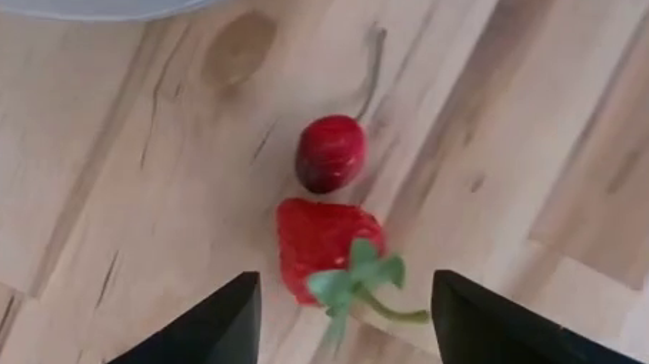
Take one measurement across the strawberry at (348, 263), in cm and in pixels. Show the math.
Physical size ≈ 2.8 cm
Endpoints: (292, 291), (383, 247)
Size in pixels = √((383 − 292)² + (291 − 247)²) = 101 px
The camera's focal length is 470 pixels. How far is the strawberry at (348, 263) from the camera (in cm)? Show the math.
Depth = focal length × physical size / size in pixels = 470 × 2.8 / 101 = 13.0 cm
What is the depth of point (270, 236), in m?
0.149
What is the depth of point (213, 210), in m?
0.148
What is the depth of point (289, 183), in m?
0.148
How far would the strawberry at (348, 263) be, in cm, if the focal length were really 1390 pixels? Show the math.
Depth = focal length × physical size / size in pixels = 1390 × 2.8 / 101 = 38.5 cm
